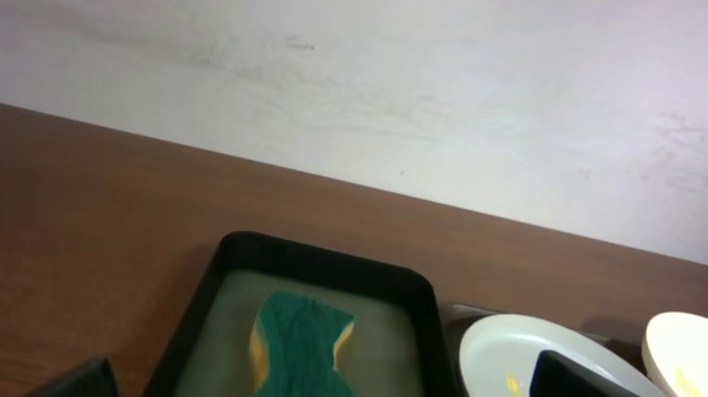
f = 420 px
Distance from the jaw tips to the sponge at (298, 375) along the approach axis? 0.126 m
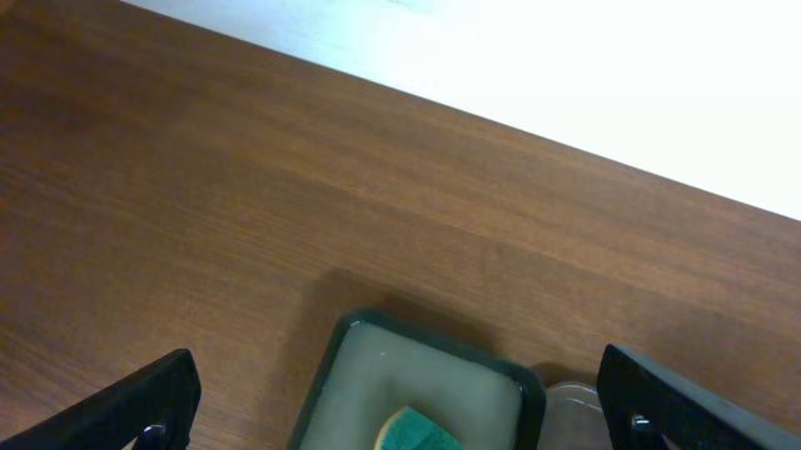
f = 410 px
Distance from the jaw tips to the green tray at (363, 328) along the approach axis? 0.229 m
